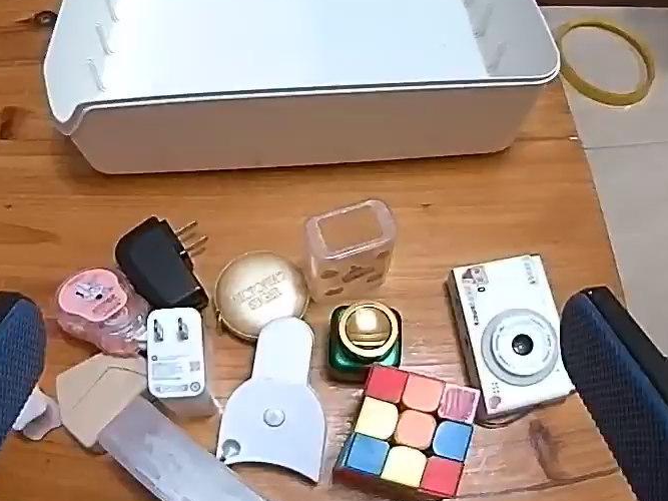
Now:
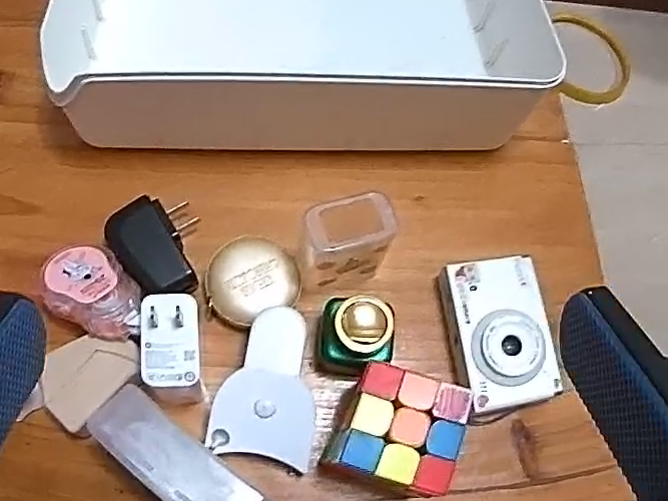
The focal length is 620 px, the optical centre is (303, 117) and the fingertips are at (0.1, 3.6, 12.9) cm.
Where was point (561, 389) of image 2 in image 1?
[573, 388]
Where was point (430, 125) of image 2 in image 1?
[430, 131]
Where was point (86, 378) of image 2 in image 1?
[99, 394]
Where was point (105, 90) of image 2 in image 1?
[106, 117]
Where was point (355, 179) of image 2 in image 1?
[361, 191]
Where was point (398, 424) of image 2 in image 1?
[403, 426]
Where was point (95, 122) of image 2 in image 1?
[101, 149]
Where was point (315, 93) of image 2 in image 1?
[313, 106]
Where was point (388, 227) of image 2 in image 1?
[387, 233]
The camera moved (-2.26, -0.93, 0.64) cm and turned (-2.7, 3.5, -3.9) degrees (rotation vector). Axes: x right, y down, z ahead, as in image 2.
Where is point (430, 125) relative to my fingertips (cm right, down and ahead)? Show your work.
Match in image 1: (430, 131)
Lens distortion: small
With the camera's turn undone = (430, 131) rotated by (2.7, -3.5, 3.9) degrees = (391, 109)
Disparity in x = 391 − 430 = -39 px
Pixels from centre = 391 − 303 = 88 px
Depth = (focal length × move right − pixels from centre × move ahead) ÷ disparity = (620 × (-2.26) − 88 × 0.64) ÷ (-39) = (-1401.2 − 56.32) ÷ (-39) = -1457.52 ÷ (-39) = 37.4 cm
Right of the camera = (x − centre x) × depth ÷ focal length = (430 − 303) × 37.4 ÷ 620 = 7.7 cm
Down from the camera = (y − centre y) × depth ÷ focal length = (125 − 117) × 37.4 ÷ 620 = 0.5 cm
Offset = (right, down, depth) − fingertips = (7.7, 0.5, 37.4) − (0.1, 3.6, 12.9) = (7.6, -3.1, 24.5) cm
Is that point where the fingertips would close? no
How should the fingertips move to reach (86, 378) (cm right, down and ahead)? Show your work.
Match in image 1: (99, 394)
Lens distortion: large, but it mostly cancels out here
With the camera's turn undone = (99, 394) rotated by (2.7, -3.5, 3.9) degrees = (43, 350)
Disparity in x = 43 − 86 = -43 px
Pixels from centre = 43 − 303 = -260 px
Depth = (focal length × move right − pixels from centre × move ahead) ÷ disparity = (620 × (-2.26) − (-260) × 0.64) ÷ (-43) = (-1401.2 − (-166.4)) ÷ (-43) = -1234.8 ÷ (-43) = 28.7 cm
Right of the camera ≈ -11.2 cm
Down from the camera ≈ 13.5 cm
Offset = (right, down, depth) − fingertips = (-11.2, 13.5, 28.7) − (0.1, 3.6, 12.9) = (-11.3, 9.9, 15.8) cm
Is that point where the fingertips would close? no
